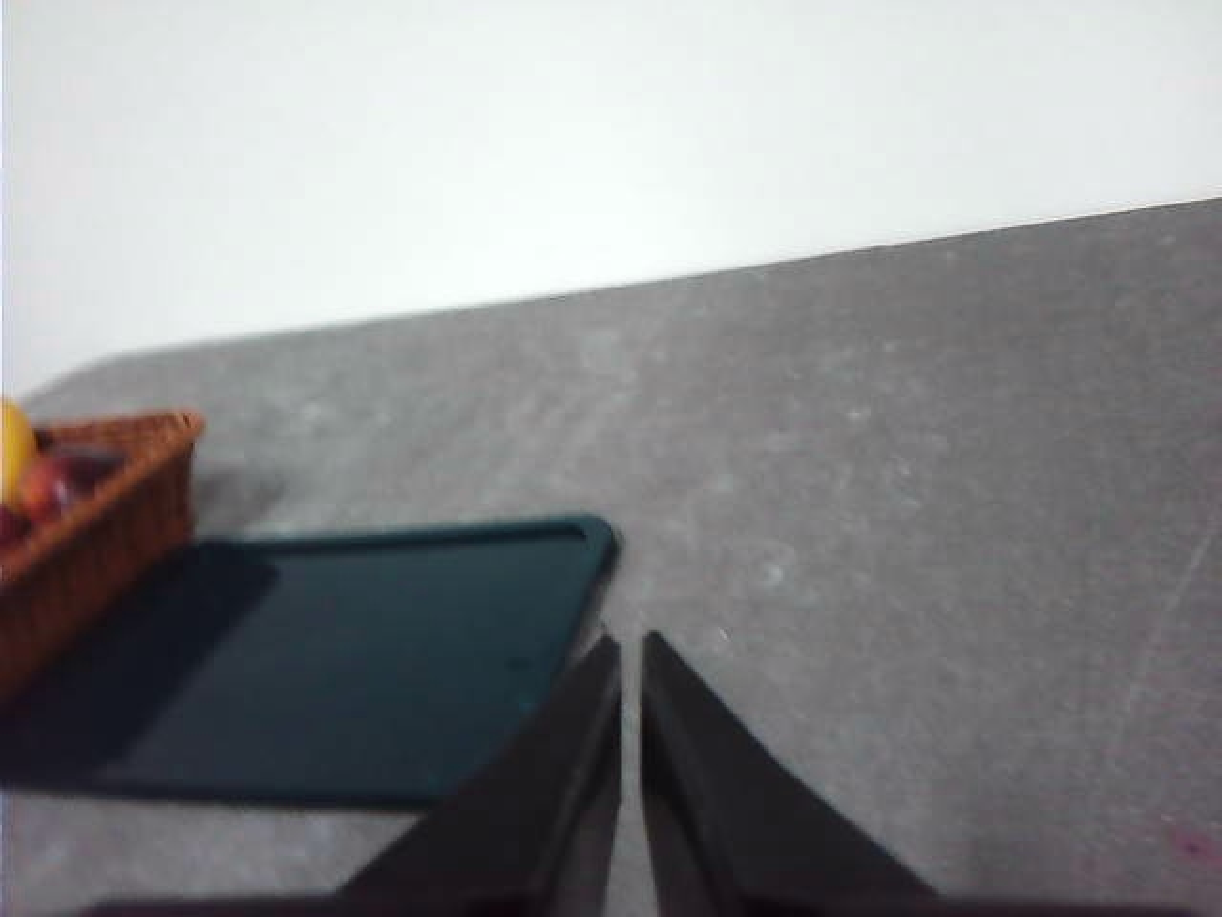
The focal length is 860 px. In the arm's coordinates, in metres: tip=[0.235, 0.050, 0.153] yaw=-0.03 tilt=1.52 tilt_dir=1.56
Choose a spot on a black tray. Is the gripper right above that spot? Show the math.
Black tray: pixel (346, 660)
Where the gripper would land: below the image
Error right in the image ≈ -0.156 m
Error up in the image ≈ 0.200 m
Image right, in the arm's axes = (cos(yaw), sin(yaw)) = (cos(-0.03), sin(-0.03)) = (1.000, -0.030)
Image up, in the arm's axes = (-sin(yaw), cos(yaw)) = (0.030, 1.000)
Move = error right × image right + error up × image up = -0.156 × (1.000, -0.030) + 0.200 × (0.030, 1.000) = (-0.150, 0.205) m
New position = tip + move = (0.235, 0.050) + (-0.150, 0.205) = (0.085, 0.255) m
Length of the move = √((-0.150)² + 0.205²) = 0.254 m
Lined up (within 0.02 m)? 0.254 ≥ 0.02, so no
